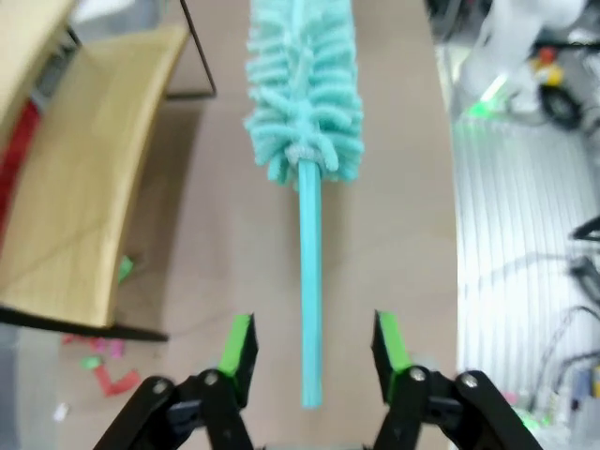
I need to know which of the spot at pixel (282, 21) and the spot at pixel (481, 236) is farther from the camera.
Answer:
the spot at pixel (481, 236)
